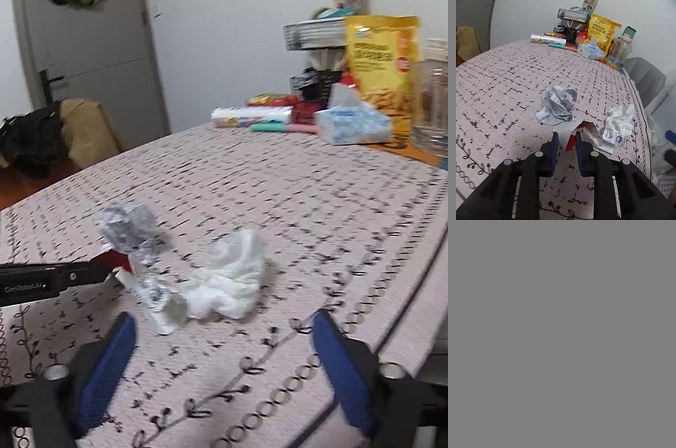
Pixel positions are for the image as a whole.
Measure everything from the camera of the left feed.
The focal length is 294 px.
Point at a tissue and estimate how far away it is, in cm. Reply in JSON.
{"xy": [232, 275], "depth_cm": 21.0}
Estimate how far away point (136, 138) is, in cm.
190.8
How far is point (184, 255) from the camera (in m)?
0.290
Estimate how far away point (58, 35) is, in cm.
124.7
